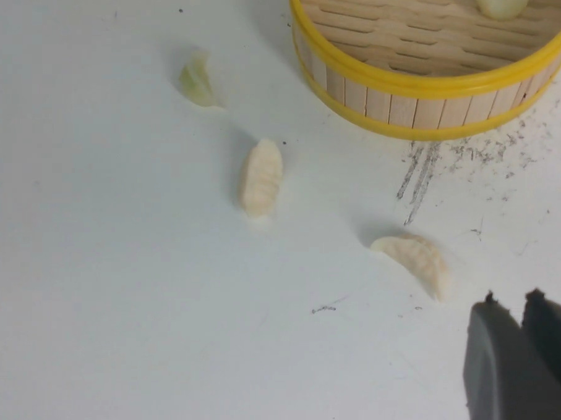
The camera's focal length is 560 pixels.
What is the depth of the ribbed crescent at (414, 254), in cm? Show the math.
True size ≈ 5.2 cm
Edges: (389, 235), (449, 282)
Size in pixels = √((449 − 389)² + (282 − 235)²) = 76 px
Distance from the camera = focal length × true size / size in pixels = 560 × 5.2 / 76 = 38.3 cm
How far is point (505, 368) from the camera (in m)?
0.087
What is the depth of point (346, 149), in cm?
43.9
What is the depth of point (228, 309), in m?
0.393
